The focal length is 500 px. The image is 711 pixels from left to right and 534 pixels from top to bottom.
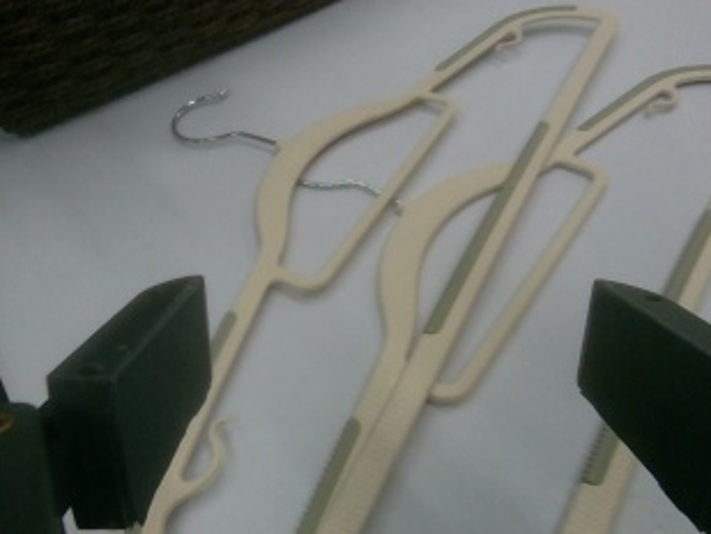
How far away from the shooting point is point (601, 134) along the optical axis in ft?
0.902

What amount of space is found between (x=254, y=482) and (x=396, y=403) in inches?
2.20

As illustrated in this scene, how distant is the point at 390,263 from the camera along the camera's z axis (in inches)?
8.74

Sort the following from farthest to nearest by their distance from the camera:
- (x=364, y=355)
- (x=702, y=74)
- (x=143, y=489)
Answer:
1. (x=702, y=74)
2. (x=364, y=355)
3. (x=143, y=489)

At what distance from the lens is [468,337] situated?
19.9 cm

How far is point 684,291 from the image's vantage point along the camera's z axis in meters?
0.206

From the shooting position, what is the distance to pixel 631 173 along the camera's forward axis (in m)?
0.254

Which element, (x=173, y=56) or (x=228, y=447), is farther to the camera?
(x=173, y=56)

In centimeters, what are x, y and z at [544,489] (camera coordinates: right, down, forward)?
(6.1, 7.2, 16.3)

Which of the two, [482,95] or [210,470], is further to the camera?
[482,95]

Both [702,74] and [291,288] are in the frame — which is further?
[702,74]

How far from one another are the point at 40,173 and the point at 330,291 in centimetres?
18.7

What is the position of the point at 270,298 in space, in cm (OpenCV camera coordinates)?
(-3.7, 1.3, 21.6)

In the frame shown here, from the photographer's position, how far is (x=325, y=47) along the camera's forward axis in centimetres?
34.9

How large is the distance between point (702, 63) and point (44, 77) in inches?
15.66

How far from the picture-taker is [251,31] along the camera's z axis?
354 mm

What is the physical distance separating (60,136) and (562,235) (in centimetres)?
28.8

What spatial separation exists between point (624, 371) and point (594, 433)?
0.104m

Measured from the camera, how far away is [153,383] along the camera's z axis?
7.3 centimetres

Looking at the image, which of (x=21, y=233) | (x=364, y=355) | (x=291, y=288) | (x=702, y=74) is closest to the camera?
(x=364, y=355)

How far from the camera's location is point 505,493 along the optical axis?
0.533 feet

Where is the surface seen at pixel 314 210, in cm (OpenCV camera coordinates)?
(-2.1, -2.8, 24.8)

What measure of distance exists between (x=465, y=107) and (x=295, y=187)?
11.6 centimetres
